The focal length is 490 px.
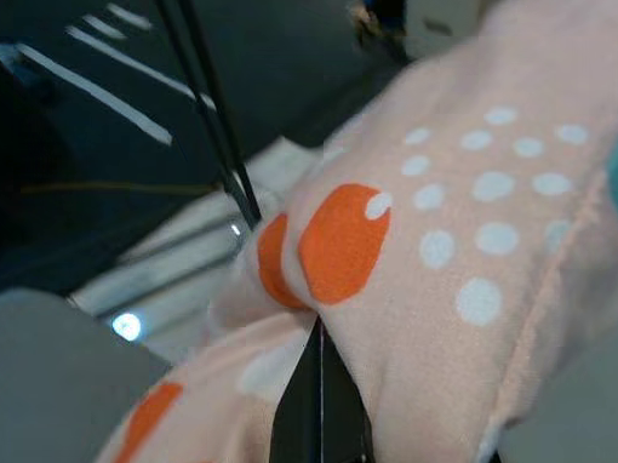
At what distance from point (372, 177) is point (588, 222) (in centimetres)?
4.2

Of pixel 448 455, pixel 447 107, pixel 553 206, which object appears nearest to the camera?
pixel 448 455

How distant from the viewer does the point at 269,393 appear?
0.105m

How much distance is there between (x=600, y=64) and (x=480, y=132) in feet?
0.135

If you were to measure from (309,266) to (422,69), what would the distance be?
3.69 inches

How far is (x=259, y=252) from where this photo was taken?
13.1 centimetres

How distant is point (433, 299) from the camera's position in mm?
73

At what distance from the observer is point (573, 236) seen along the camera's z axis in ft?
0.258

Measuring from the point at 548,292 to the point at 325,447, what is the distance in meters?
0.040

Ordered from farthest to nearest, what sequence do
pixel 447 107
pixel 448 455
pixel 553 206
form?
pixel 447 107 > pixel 553 206 > pixel 448 455

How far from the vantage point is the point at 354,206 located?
0.098 meters

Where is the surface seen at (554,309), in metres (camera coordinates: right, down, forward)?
(0.037, 0.012, 0.071)

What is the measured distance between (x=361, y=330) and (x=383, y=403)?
1.2 cm

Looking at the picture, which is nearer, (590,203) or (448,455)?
(448,455)

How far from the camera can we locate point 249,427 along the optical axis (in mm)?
98

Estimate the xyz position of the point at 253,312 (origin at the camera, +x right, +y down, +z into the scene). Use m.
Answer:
(-0.016, 0.024, 0.146)

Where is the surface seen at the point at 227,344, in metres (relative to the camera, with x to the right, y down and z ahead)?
(-0.023, 0.033, 0.141)

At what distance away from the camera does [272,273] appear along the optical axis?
124 millimetres

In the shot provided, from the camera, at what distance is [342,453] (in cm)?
6.6

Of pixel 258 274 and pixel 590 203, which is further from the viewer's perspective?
pixel 258 274

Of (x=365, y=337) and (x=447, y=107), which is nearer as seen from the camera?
(x=365, y=337)

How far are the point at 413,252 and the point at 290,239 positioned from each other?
3.6 centimetres

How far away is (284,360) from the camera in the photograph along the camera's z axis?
0.365 feet
